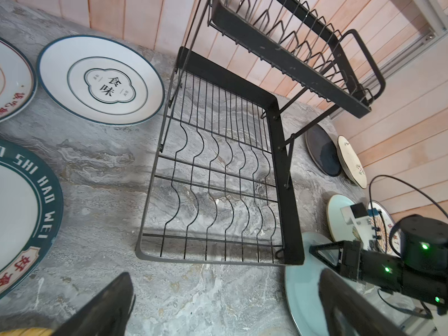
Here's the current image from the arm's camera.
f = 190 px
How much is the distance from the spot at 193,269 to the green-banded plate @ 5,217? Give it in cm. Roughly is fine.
25 cm
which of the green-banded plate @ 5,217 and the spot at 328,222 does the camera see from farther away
the spot at 328,222
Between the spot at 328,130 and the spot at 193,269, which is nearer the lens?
the spot at 193,269
